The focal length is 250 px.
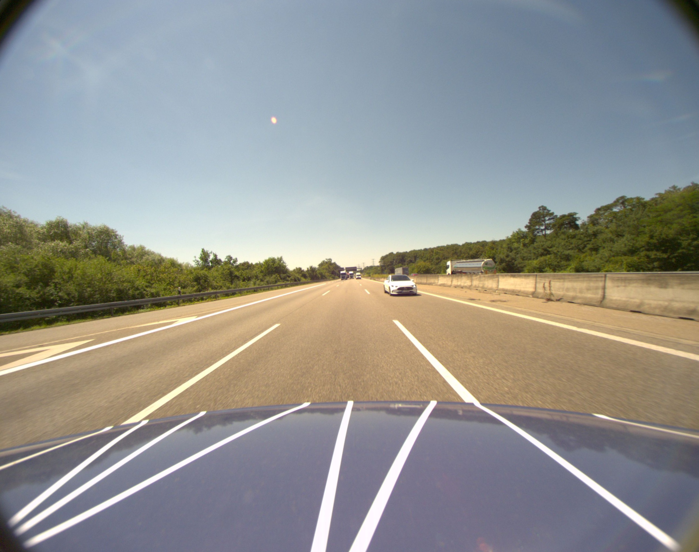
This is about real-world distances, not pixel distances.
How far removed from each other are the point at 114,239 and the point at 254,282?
2027 cm

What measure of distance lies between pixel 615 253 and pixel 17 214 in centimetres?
7533

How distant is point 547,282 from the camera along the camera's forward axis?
1137 centimetres

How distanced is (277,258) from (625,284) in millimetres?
56459

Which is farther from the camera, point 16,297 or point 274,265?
point 274,265

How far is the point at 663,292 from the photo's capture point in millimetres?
6865

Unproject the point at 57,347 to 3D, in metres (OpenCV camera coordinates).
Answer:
(-8.28, 1.93, 6.92)

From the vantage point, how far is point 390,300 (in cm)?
1562

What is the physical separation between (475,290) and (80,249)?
43.4 meters

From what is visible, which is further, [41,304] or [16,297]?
[41,304]

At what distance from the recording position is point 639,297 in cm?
745

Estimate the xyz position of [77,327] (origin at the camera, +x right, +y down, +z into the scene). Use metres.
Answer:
(-12.22, 2.19, 10.98)

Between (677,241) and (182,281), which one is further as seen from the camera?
(677,241)

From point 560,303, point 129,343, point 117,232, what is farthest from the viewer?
point 117,232

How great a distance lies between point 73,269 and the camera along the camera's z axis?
13.8 meters

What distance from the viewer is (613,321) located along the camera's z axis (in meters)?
7.14

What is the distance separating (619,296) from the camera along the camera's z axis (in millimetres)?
8017

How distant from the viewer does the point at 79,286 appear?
1347 centimetres

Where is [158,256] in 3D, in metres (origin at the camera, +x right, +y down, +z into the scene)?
(-32.00, -3.76, 40.72)

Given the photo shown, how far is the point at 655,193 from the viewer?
6085 centimetres

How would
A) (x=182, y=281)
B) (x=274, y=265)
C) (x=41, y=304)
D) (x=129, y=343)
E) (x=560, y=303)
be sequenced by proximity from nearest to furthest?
(x=129, y=343) → (x=560, y=303) → (x=41, y=304) → (x=182, y=281) → (x=274, y=265)

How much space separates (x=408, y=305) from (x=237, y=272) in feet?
88.1

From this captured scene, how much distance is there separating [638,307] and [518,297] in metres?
5.72
